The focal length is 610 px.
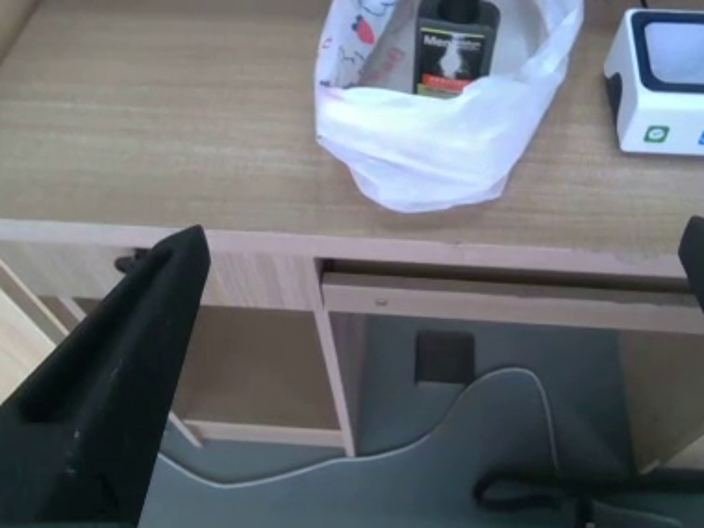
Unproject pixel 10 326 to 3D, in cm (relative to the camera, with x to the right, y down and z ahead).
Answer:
(-40.5, 7.5, 74.7)

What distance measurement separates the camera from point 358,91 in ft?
1.347

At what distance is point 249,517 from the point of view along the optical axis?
3.350ft

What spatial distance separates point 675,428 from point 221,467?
2.410 ft

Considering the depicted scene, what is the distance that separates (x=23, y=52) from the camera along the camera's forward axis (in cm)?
59.9

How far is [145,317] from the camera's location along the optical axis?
0.103 meters

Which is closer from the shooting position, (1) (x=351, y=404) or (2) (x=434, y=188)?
(2) (x=434, y=188)

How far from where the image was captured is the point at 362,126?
425 mm

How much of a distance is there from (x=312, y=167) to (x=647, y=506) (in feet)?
2.831

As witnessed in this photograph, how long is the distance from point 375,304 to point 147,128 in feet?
0.828

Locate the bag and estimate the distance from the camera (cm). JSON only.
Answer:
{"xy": [430, 62], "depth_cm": 47.9}

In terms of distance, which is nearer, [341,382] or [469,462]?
[341,382]

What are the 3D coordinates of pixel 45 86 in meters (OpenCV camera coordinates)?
(-0.278, -0.161, 0.572)

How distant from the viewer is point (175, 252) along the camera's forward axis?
0.119 meters

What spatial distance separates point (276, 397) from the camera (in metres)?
1.010

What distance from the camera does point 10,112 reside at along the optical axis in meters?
0.553

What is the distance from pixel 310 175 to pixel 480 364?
75.6cm

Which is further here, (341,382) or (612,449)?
(612,449)
